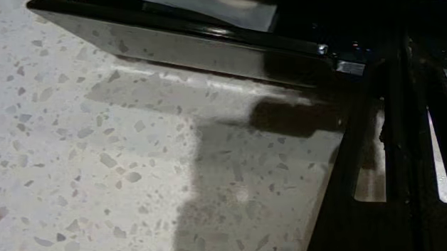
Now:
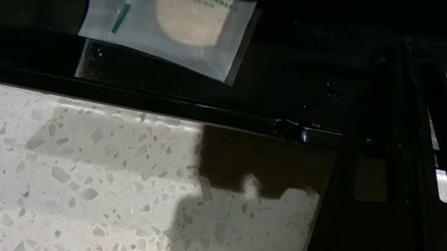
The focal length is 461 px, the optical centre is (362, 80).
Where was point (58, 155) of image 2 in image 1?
[105, 143]
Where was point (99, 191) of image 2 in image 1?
[142, 174]
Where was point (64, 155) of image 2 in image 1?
[110, 143]
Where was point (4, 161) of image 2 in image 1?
[57, 149]
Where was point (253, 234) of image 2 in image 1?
[279, 209]
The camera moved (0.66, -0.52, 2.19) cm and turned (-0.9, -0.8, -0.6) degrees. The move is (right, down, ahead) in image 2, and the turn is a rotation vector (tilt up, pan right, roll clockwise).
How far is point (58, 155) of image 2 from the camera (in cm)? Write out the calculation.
In image 1: (105, 143)
Lens distortion: small
Without the rotation = (105, 143) rotated by (0.9, 0.8, 0.6) degrees = (113, 133)
Parallax in x = 113 − 58 = 55 px
Pixels from centre = 113 − 362 = -249 px
Depth = (focal length × move right − pixels from centre × move ahead) / parallax = (461 × 0.66 − (-249) × 2.19) / 55 = (304.26 − (-545.31)) / 55 = 849.57 / 55 = 15.4 cm
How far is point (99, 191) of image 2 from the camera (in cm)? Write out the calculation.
In image 1: (142, 174)
Lens distortion: small
Without the rotation = (142, 174) rotated by (0.9, 0.8, 0.6) degrees = (150, 164)
Parallax in x = 150 − 99 = 51 px
Pixels from centre = 150 − 362 = -212 px
Depth = (focal length × move right − pixels from centre × move ahead) / parallax = (461 × 0.66 − (-212) × 2.19) / 51 = (304.26 − (-464.28)) / 51 = 768.54 / 51 = 15.1 cm
